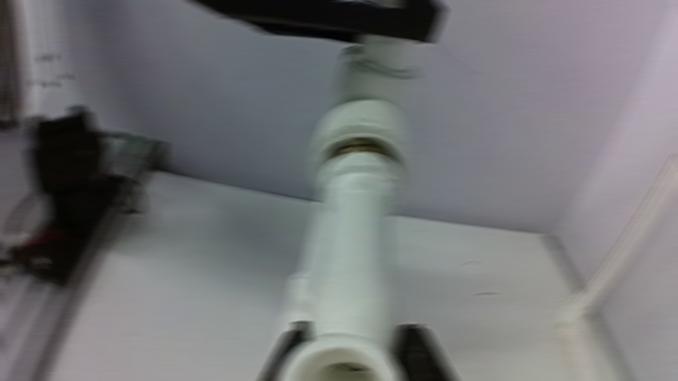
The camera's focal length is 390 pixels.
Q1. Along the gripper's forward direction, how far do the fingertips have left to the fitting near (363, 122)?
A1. 2.9 inches

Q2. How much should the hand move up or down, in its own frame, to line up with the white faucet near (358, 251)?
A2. 0.7 inches up

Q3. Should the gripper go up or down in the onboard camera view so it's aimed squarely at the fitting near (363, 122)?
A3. Up

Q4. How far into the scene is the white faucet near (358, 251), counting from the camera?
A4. 4.0 inches

